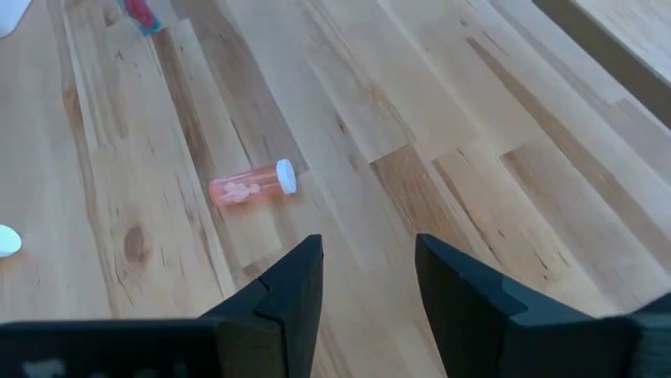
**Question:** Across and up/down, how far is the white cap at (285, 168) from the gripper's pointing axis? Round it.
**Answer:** left 5 centimetres, down 2 centimetres

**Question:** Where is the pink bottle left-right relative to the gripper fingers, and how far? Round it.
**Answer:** left 7 centimetres

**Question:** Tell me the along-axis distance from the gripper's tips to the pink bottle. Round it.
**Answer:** 17 centimetres

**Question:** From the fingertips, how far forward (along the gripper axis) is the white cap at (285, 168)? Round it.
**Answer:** 15 centimetres

